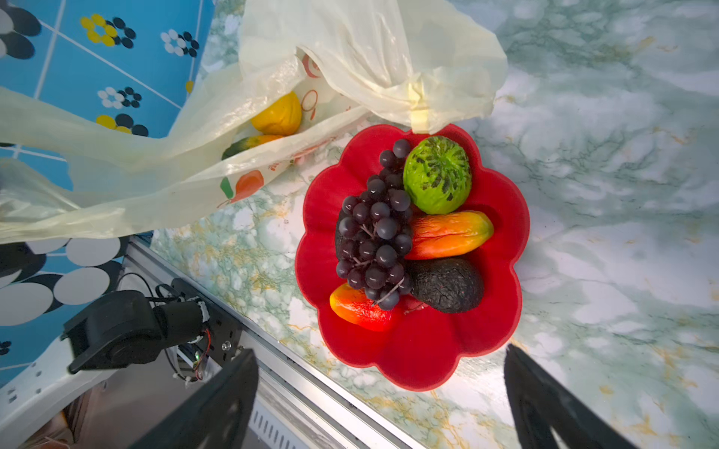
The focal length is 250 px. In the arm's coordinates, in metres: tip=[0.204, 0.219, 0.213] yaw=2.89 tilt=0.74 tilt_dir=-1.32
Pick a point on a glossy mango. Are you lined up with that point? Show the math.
Glossy mango: pixel (448, 235)
Where the gripper would land, going straight down: (441, 304)
Gap right in the image ≈ 0.007 m
Gap up in the image ≈ 0.060 m
Image right, in the arm's axes = (cos(yaw), sin(yaw)) = (cos(2.89), sin(2.89)) = (-0.969, 0.249)
Image up, in the arm's axes = (-sin(yaw), cos(yaw)) = (-0.249, -0.969)
Move = gap right * image right + gap up * image up = 0.007 * (-0.969, 0.249) + 0.060 * (-0.249, -0.969) = (-0.022, -0.056) m
Goal = tip + move = (0.204, 0.219) + (-0.022, -0.056) = (0.182, 0.163) m
Distance to move = sqrt((-0.022)^2 + (-0.056)^2) = 0.060 m
Lined up (within 0.02 m)? 0.060 >= 0.02, so no
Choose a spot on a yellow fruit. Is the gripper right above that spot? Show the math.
Yellow fruit: pixel (278, 114)
Where the gripper would land, going straight down: (441, 304)
Gap right in the image ≈ -0.224 m
Gap up in the image ≈ 0.235 m
Image right, in the arm's axes = (cos(yaw), sin(yaw)) = (cos(2.89), sin(2.89)) = (-0.969, 0.249)
Image up, in the arm's axes = (-sin(yaw), cos(yaw)) = (-0.249, -0.969)
Move = gap right * image right + gap up * image up = -0.224 * (-0.969, 0.249) + 0.235 * (-0.249, -0.969) = (0.159, -0.283) m
Goal = tip + move = (0.204, 0.219) + (0.159, -0.283) = (0.363, -0.064) m
Distance to move = sqrt(0.159^2 + (-0.283)^2) = 0.325 m
Lined up (within 0.02 m)? 0.325 >= 0.02, so no
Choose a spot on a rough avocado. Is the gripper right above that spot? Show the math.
Rough avocado: pixel (448, 285)
Where the gripper would land, going straight down: (441, 304)
Gap right in the image ≈ 0.007 m
Gap up in the image ≈ 0.016 m
Image right, in the arm's axes = (cos(yaw), sin(yaw)) = (cos(2.89), sin(2.89)) = (-0.969, 0.249)
Image up, in the arm's axes = (-sin(yaw), cos(yaw)) = (-0.249, -0.969)
Move = gap right * image right + gap up * image up = 0.007 * (-0.969, 0.249) + 0.016 * (-0.249, -0.969) = (-0.011, -0.014) m
Goal = tip + move = (0.204, 0.219) + (-0.011, -0.014) = (0.193, 0.205) m
Distance to move = sqrt((-0.011)^2 + (-0.014)^2) = 0.018 m
Lined up (within 0.02 m)? 0.018 < 0.02, so yes
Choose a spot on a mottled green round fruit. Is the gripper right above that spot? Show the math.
Mottled green round fruit: pixel (437, 175)
Where the gripper would land, going straight down: (441, 304)
Gap right in the image ≈ 0.006 m
Gap up in the image ≈ 0.105 m
Image right, in the arm's axes = (cos(yaw), sin(yaw)) = (cos(2.89), sin(2.89)) = (-0.969, 0.249)
Image up, in the arm's axes = (-sin(yaw), cos(yaw)) = (-0.249, -0.969)
Move = gap right * image right + gap up * image up = 0.006 * (-0.969, 0.249) + 0.105 * (-0.249, -0.969) = (-0.032, -0.100) m
Goal = tip + move = (0.204, 0.219) + (-0.032, -0.100) = (0.172, 0.119) m
Distance to move = sqrt((-0.032)^2 + (-0.100)^2) = 0.105 m
Lined up (within 0.02 m)? 0.105 >= 0.02, so no
